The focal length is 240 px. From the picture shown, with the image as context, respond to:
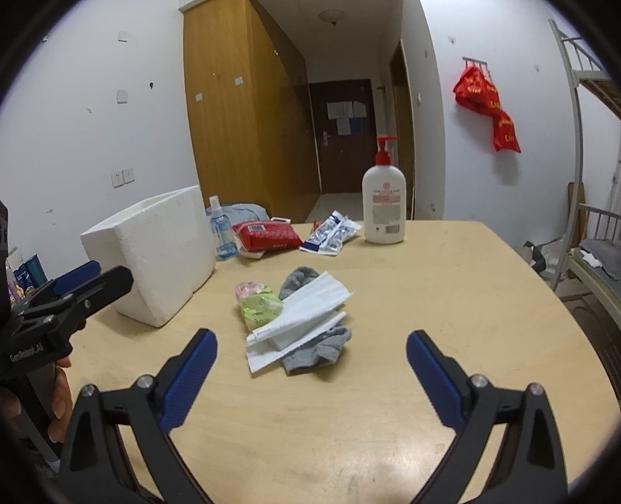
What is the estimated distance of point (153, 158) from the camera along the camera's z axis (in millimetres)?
1190

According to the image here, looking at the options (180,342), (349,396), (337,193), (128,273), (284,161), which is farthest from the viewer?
(337,193)

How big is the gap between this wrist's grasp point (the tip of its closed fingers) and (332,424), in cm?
10.0

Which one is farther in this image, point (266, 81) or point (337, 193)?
point (337, 193)

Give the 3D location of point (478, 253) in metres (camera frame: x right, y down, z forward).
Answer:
(0.311, -0.019, 0.363)

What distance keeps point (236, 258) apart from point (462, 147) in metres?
1.534

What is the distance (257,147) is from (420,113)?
1.361 metres

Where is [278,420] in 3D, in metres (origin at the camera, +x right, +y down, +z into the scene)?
(-0.027, 0.132, 0.168)

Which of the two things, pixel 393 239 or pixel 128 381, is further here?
pixel 393 239

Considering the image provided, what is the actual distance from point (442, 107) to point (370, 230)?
1.358 meters

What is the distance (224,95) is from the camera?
53.00 inches

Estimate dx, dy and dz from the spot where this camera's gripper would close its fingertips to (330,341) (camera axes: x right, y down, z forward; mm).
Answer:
(16, 32, 72)

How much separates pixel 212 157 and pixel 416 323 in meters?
1.856

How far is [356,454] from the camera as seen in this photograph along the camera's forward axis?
134 mm

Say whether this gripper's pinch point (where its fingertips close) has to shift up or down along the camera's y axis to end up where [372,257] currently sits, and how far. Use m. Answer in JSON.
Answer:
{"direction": "up", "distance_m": 0.048}

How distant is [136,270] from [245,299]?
15.3 centimetres

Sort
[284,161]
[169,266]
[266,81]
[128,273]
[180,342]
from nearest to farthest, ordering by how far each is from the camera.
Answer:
[128,273], [180,342], [169,266], [266,81], [284,161]

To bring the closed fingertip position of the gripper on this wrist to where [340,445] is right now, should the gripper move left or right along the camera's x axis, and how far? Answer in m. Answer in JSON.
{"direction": "right", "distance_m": 0.022}

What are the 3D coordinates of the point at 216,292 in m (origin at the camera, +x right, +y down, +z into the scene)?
(-0.151, 0.045, 0.359)

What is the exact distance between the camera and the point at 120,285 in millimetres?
110

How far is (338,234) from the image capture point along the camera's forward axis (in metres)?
0.456

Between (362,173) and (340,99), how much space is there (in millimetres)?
1368

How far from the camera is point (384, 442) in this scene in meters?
0.138

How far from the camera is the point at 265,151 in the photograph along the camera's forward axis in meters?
1.634

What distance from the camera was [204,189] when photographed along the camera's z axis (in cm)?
175.8

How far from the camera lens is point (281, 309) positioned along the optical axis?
266 mm

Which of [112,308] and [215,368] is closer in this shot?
[215,368]
